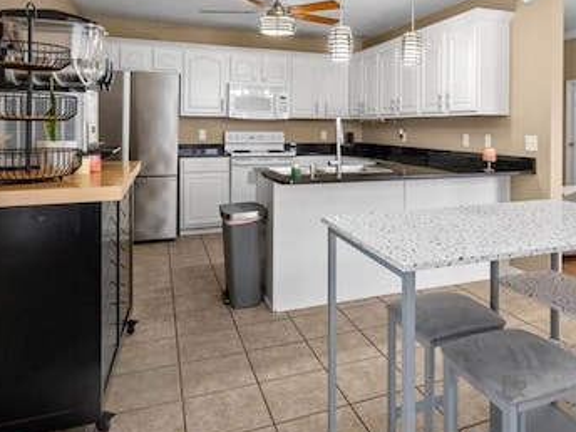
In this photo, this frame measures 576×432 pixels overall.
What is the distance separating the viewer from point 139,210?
5.41 metres

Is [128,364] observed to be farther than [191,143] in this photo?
No

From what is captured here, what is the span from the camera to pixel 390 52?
5.20 metres

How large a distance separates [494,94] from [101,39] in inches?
119

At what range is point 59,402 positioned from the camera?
6.77ft

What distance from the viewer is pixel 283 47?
21.4 feet

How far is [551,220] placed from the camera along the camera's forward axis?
1611 mm

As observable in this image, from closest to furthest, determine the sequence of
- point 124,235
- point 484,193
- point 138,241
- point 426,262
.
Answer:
1. point 426,262
2. point 124,235
3. point 484,193
4. point 138,241

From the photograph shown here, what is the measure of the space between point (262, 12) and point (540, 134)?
10.3ft

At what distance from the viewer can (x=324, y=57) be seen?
6.30m

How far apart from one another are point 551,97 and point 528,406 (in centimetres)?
306

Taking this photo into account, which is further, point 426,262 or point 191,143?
point 191,143

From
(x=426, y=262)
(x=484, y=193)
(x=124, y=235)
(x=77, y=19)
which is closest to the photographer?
(x=426, y=262)

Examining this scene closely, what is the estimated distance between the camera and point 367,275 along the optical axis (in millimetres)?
3576

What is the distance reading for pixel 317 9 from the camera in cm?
358

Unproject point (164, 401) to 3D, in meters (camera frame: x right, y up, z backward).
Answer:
(-0.53, -0.83, -2.42)

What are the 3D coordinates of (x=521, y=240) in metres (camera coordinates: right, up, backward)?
(0.67, -0.07, -1.32)

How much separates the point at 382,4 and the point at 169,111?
2.50 meters

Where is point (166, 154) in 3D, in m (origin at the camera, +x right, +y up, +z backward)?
(-1.24, 0.67, -5.37)

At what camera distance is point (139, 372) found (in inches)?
106

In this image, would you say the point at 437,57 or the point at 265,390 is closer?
the point at 265,390

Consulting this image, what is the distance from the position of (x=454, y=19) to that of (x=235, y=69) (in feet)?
9.48

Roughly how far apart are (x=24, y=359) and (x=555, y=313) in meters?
2.05
